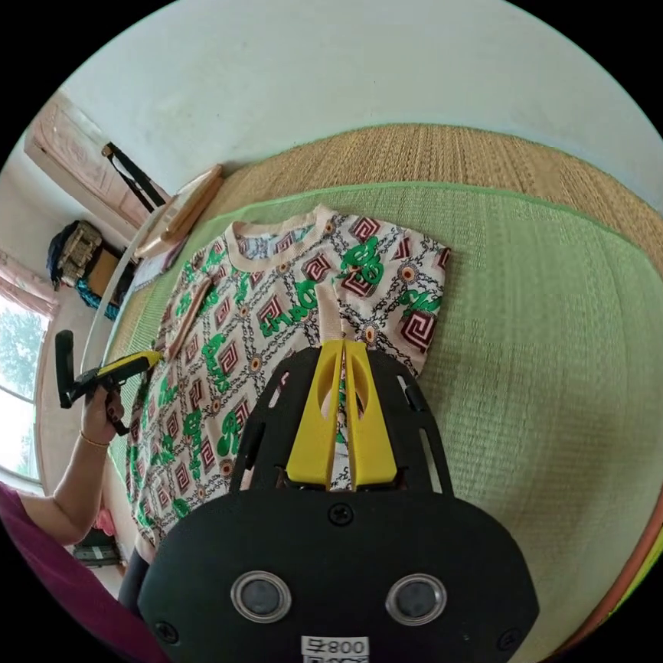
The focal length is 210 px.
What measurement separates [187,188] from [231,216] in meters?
0.483

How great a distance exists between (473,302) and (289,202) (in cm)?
38.1

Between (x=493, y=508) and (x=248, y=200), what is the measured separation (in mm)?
705

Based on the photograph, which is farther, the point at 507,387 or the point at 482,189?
the point at 482,189

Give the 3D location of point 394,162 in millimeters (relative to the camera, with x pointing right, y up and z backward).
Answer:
(113, 322, -325)

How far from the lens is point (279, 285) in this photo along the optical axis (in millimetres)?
307

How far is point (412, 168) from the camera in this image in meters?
0.303

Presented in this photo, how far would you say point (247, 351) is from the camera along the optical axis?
28.8 centimetres

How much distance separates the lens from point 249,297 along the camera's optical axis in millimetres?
325

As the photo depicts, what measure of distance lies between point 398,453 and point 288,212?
16.90 inches

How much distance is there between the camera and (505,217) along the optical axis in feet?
0.688

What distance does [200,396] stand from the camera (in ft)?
0.953

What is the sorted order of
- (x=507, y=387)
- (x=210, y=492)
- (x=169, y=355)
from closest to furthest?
(x=507, y=387) → (x=210, y=492) → (x=169, y=355)

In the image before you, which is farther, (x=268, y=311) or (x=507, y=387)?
(x=268, y=311)

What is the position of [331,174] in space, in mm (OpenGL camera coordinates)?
(-5, 325, -379)

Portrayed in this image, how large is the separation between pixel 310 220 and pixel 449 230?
8.57 inches

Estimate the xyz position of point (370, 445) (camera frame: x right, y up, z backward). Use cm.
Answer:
(1.3, -3.8, -6.5)

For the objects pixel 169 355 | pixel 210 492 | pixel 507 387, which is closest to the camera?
pixel 507 387

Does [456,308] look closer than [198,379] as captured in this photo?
Yes

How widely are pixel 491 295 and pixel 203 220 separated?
0.747m

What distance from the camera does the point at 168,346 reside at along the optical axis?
1.221 feet

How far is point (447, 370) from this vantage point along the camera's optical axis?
18.6cm

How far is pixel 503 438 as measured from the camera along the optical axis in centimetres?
14.1
